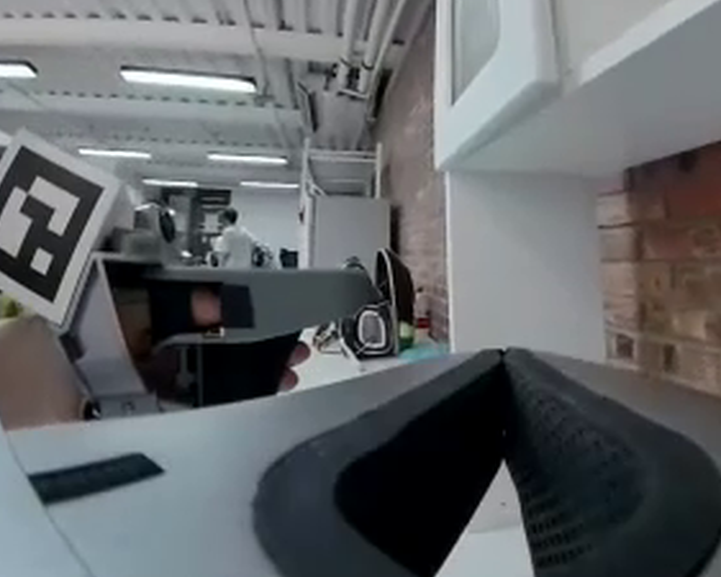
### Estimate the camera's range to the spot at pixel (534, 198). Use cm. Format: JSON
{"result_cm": 48.6}

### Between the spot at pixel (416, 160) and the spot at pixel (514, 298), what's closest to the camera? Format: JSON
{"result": "spot at pixel (514, 298)"}

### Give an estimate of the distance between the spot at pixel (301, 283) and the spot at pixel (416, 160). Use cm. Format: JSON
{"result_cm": 201.0}

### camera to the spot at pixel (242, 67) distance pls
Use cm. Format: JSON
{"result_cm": 333.3}

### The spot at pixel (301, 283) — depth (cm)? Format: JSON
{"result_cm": 19.7}

